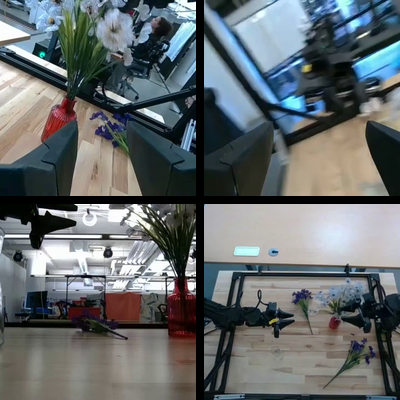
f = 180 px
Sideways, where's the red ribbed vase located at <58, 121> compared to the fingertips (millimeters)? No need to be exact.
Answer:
Something like 67 mm to the left.
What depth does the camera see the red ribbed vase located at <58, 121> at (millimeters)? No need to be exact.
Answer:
About 336 mm.
